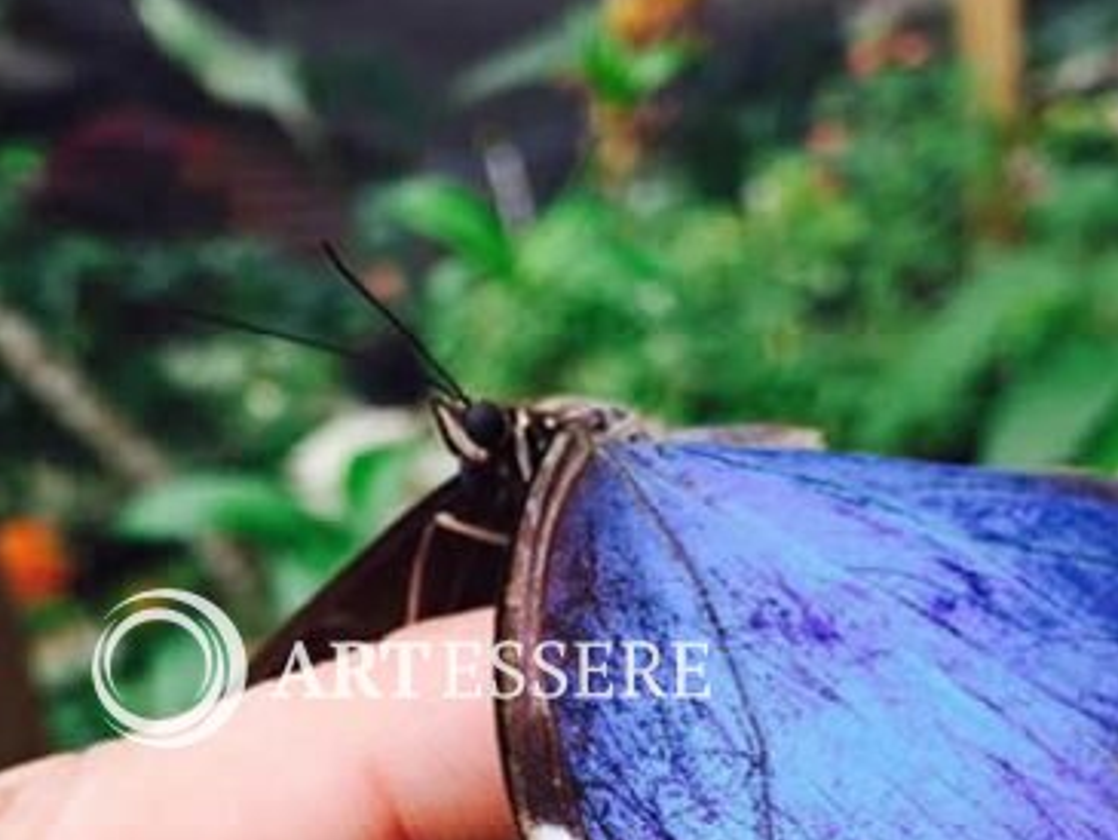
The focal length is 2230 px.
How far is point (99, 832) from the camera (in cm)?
15.1
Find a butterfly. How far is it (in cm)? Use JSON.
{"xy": [853, 832], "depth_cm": 14.9}
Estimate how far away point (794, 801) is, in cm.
15.0
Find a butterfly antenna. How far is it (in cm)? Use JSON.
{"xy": [258, 329], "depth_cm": 16.3}
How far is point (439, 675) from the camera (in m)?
0.154
